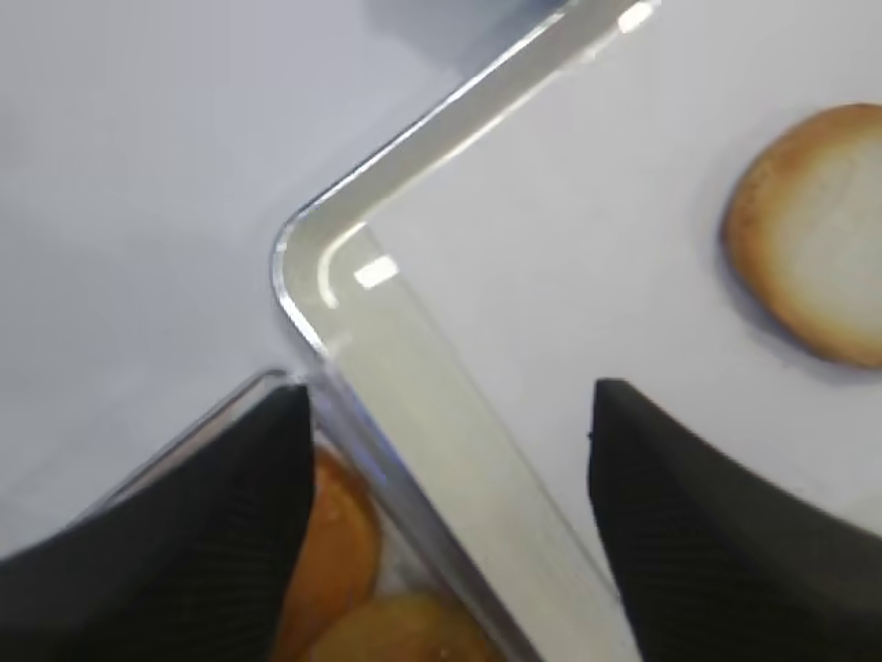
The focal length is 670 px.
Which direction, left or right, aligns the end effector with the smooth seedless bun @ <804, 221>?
right
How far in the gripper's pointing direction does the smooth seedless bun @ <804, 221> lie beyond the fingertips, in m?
0.144 m
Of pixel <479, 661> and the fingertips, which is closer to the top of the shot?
the fingertips
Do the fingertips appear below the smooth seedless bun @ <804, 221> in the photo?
yes
